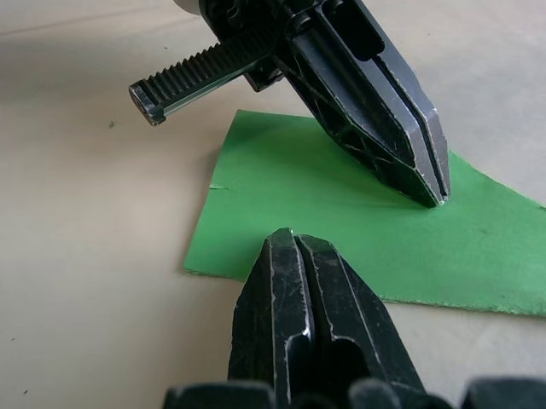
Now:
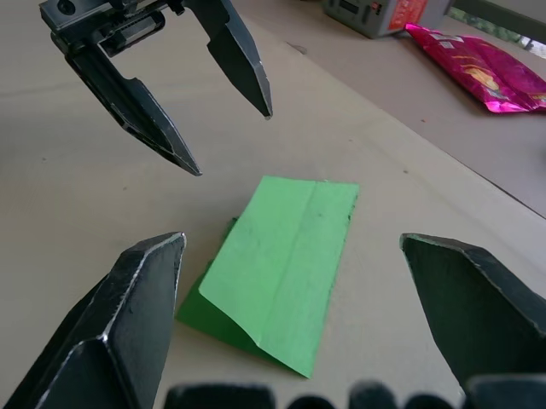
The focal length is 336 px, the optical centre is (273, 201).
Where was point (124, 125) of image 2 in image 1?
moved
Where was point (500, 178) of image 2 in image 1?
out of view
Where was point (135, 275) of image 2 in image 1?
on the gripper
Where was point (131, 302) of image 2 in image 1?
on the gripper
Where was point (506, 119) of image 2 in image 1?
out of view
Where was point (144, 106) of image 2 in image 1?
moved
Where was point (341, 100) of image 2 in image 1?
out of view
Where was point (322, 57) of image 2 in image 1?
out of view
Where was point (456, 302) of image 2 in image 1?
on the gripper
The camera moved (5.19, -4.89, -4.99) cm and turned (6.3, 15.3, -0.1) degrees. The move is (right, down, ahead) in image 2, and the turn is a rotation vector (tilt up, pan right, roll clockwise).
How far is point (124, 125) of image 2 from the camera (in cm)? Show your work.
Same point in image 1: it moved, so can't triangulate
Depth ≈ 16.1 cm
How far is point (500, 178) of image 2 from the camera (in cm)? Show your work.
Same point in image 1: out of view, so can't triangulate
Depth ≈ 27.6 cm
